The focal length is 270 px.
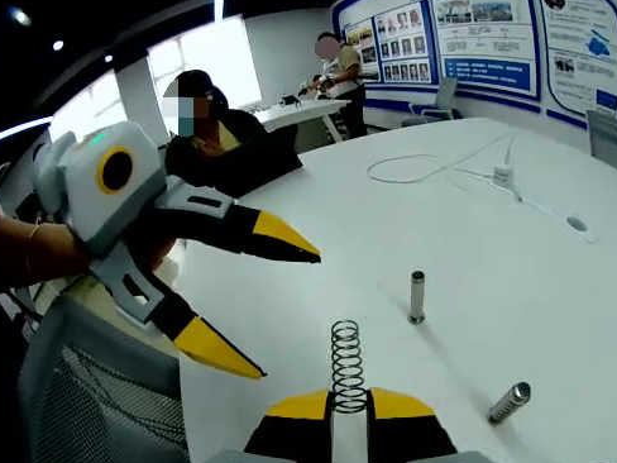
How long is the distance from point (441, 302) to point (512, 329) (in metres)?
0.080

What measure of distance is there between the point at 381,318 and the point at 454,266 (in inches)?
4.43

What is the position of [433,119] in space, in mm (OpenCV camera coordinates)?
(1245, -1225, 2408)

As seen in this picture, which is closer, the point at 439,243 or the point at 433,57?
the point at 439,243

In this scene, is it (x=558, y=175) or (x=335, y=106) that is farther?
(x=335, y=106)

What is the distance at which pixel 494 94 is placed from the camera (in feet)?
5.775

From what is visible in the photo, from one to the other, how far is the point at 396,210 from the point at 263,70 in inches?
188.51

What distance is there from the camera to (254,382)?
0.219 metres

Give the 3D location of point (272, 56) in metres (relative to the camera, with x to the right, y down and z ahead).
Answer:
(-0.769, -3.153, 4.014)

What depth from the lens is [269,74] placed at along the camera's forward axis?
4167 mm

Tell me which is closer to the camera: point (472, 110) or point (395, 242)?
point (395, 242)

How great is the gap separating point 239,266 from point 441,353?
0.296 meters

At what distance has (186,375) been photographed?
242 millimetres

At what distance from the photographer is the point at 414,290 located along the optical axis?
207 millimetres

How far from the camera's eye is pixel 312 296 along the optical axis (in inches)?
11.62

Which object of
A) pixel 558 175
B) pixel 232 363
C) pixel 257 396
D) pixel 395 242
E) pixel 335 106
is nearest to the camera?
pixel 232 363

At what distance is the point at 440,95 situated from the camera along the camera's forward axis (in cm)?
226.5

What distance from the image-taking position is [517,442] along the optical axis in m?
0.101

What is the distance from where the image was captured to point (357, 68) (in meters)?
2.203

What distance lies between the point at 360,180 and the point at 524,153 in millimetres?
483

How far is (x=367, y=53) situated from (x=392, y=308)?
4337mm

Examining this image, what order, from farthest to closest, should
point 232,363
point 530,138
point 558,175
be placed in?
point 530,138
point 558,175
point 232,363

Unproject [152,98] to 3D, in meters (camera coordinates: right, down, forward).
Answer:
(-2.821, -2.398, 3.671)
